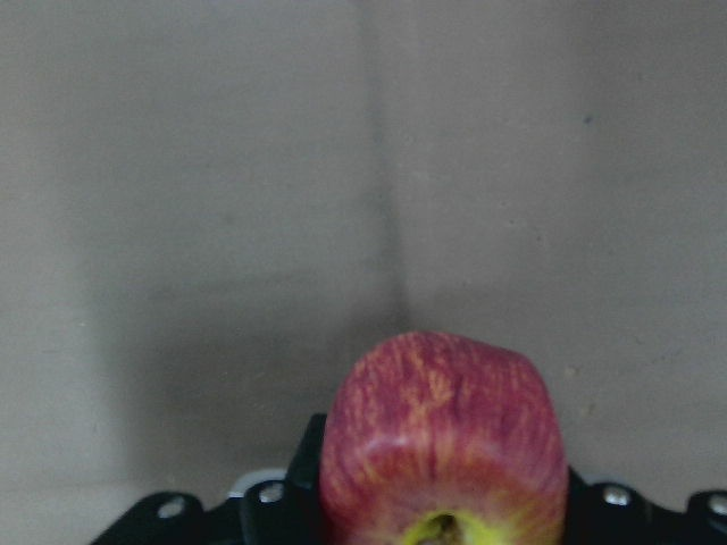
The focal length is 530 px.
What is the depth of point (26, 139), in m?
0.156
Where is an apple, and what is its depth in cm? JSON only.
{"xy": [443, 449], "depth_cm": 10.0}
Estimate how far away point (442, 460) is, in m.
0.100
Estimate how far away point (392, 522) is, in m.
0.103
